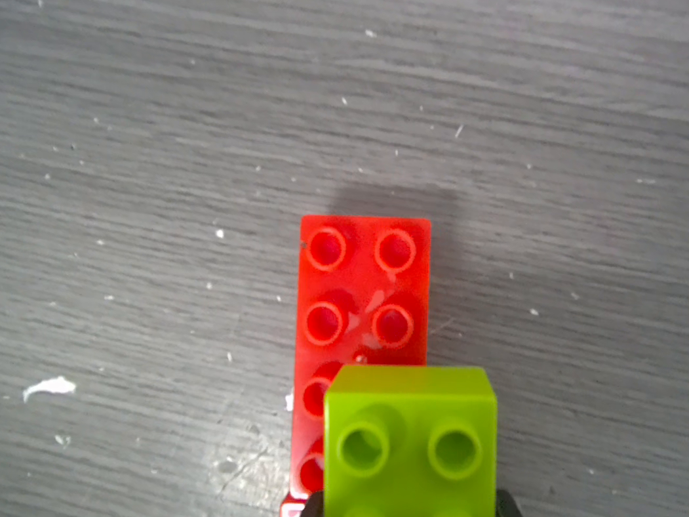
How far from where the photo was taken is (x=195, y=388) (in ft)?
0.435

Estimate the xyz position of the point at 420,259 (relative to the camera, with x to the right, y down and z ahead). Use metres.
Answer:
(0.018, 0.000, 0.099)

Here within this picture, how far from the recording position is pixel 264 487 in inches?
5.01

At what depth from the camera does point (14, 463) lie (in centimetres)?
14.4

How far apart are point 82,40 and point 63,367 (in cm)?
8.9

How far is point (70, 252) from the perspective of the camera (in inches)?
5.60

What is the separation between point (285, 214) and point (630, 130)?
0.318 feet

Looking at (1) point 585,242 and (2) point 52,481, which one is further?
(2) point 52,481

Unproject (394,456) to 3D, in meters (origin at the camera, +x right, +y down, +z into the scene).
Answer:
(0.008, 0.030, 0.070)

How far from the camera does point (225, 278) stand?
0.132m

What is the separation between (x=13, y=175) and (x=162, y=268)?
0.173 feet

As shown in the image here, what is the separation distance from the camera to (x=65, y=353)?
14.2 centimetres

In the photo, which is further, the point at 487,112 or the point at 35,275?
the point at 35,275

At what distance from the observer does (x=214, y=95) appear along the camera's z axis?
13.4 cm

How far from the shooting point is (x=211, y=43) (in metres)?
0.135

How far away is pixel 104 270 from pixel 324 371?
7.8 centimetres

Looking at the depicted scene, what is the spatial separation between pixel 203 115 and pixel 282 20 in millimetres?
34

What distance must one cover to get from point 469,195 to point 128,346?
0.105m

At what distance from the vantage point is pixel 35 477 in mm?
143

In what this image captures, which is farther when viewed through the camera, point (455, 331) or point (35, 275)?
point (35, 275)

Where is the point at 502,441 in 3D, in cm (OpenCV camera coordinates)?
(4.3, 4.6, 11.3)
